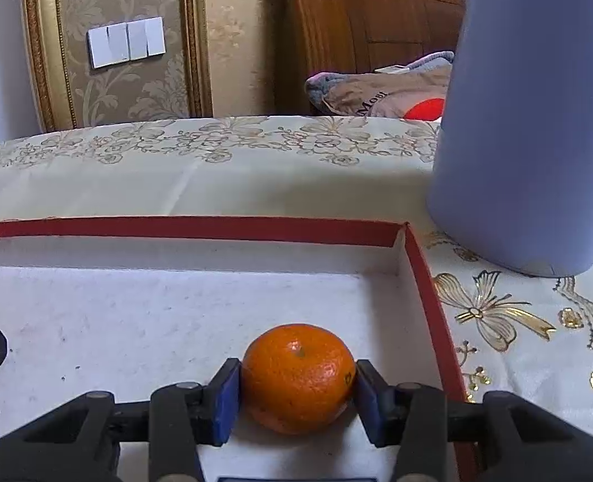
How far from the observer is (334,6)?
1.030m

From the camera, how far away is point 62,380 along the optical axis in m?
0.168

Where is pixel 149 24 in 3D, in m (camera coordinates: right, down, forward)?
(-0.330, -0.494, 0.791)

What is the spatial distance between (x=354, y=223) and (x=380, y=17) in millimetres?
1195

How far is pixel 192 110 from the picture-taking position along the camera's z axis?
0.970 meters

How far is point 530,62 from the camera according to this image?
0.636 feet

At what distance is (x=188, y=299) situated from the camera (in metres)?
0.216

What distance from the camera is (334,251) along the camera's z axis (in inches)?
8.90

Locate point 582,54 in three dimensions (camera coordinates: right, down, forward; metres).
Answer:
(0.163, -0.111, 0.174)

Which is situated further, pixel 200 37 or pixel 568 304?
pixel 200 37

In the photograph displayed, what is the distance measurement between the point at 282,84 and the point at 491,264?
0.988 meters

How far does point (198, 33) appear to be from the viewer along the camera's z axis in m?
0.877

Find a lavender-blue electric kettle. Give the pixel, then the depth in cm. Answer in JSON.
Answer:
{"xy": [540, 101], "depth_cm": 20.0}

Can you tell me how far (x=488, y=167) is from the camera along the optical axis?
0.776 ft

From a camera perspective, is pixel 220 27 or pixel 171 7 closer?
pixel 171 7

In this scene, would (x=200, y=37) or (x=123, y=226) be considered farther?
(x=200, y=37)

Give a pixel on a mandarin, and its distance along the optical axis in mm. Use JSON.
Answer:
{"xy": [299, 385], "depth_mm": 121}

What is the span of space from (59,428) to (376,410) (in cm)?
7.8

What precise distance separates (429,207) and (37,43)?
0.809 m
